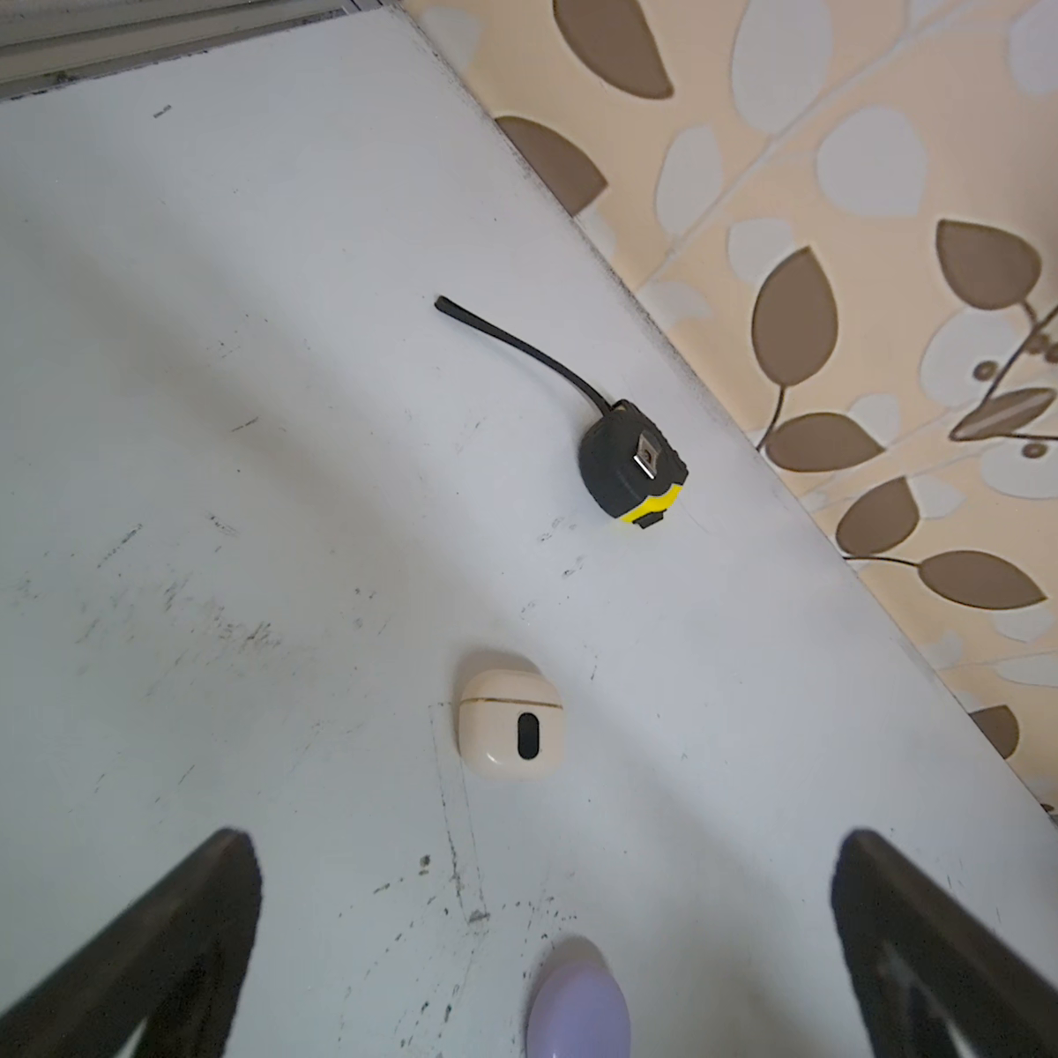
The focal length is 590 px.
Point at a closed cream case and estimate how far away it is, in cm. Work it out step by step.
Location: (510, 727)
Edge pixels: (455, 723), (563, 723)
Apparent span = 563 - 455 = 108 px
Actual span ≈ 5.1 cm
Depth = focal length × actual span / apparent span = 590 × 5.1 / 108 = 27.9 cm
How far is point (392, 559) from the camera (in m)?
0.279
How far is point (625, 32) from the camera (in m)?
0.433
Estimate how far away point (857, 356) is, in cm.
51.2
